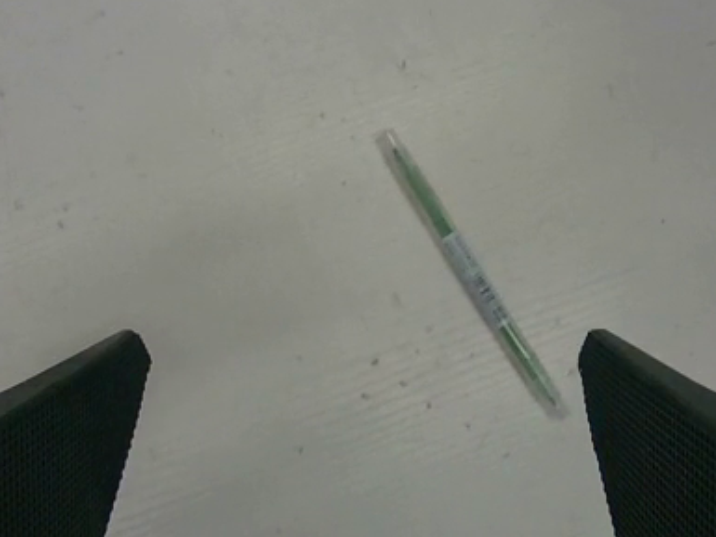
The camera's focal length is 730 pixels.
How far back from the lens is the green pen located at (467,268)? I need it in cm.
Approx. 32.8 cm

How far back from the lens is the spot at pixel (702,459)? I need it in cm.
Approx. 8.9 cm

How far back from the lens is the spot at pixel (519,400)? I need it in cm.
Approx. 33.2 cm

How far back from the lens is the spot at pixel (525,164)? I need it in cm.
Approx. 33.2 cm

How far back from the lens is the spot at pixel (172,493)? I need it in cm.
Approx. 31.1 cm

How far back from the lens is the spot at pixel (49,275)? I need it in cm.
Approx. 30.3 cm

